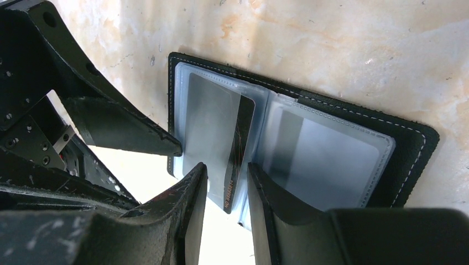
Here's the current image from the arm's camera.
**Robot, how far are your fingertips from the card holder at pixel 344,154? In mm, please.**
68 millimetres.

